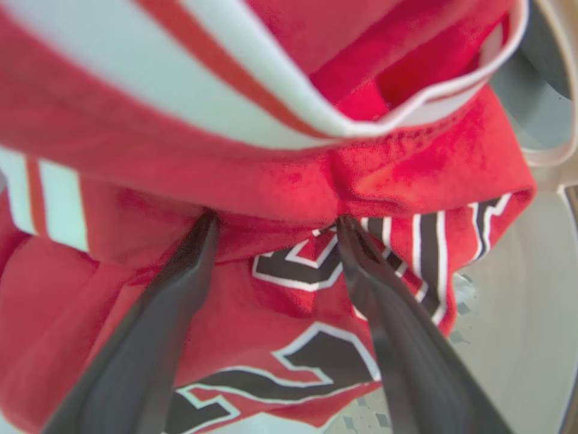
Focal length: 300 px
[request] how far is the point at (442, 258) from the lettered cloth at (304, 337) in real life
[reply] Estimated: 0.053 m.
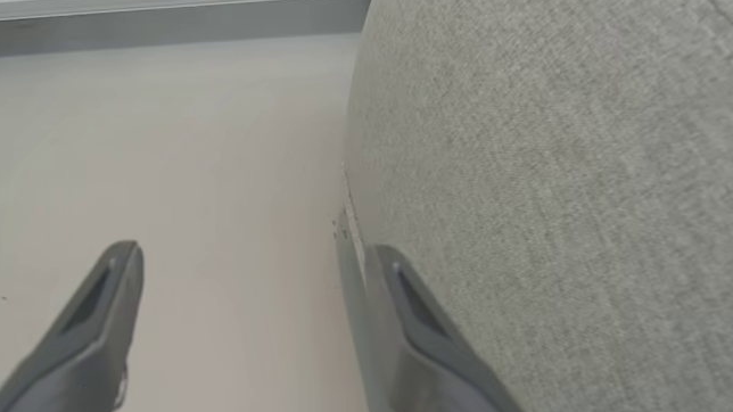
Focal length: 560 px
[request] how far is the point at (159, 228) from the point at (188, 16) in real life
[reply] Estimated: 0.290 m.
